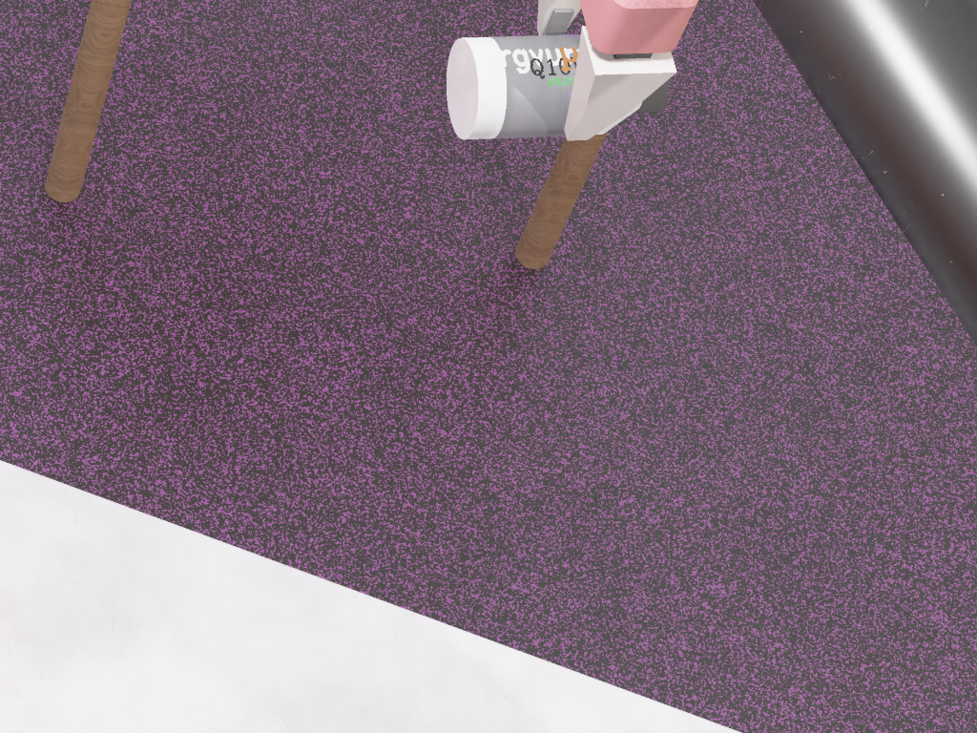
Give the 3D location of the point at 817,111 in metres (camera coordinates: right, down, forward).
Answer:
(0.278, -0.216, 3.107)

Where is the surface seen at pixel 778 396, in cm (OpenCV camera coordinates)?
(23.2, 2.4, 293.4)

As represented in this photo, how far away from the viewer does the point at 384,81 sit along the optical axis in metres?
3.009

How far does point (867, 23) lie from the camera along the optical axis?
154.9 centimetres

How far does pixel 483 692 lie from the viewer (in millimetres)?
1998

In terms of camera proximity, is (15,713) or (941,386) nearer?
(15,713)

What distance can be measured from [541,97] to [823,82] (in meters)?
0.307

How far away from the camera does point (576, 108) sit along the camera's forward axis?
6.005ft

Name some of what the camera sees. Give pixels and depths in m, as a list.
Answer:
- bottle (518, 86): 1.846 m

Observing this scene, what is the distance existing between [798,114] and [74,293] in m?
0.662

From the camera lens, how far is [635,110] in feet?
6.193

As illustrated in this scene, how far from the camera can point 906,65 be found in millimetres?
1535

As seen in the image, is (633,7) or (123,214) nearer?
(633,7)

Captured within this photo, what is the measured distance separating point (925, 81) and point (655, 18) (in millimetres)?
251

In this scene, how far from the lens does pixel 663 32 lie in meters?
1.766

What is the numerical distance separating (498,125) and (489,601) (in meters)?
0.958

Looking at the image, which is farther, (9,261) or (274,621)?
(9,261)

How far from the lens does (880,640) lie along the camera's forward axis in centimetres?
283.1
